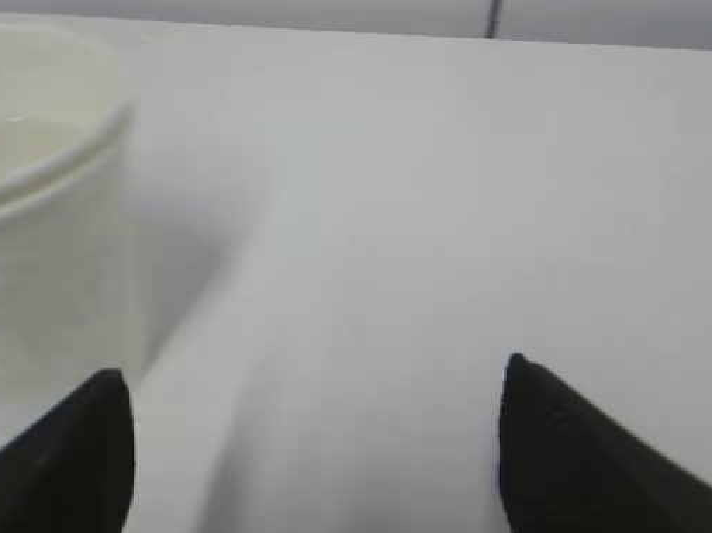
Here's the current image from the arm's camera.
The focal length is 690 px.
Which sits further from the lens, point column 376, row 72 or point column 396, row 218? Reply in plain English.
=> Point column 376, row 72, I'd say.
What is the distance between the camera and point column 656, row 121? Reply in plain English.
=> It's 28.9 cm away.
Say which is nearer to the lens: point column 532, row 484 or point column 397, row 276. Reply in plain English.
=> The closer one is point column 532, row 484.
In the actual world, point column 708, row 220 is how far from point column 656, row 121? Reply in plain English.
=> Estimated: 6.2 cm.
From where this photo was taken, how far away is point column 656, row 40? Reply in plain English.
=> About 37.7 cm from the camera.
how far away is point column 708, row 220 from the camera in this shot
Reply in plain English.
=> Roughly 24.4 cm.
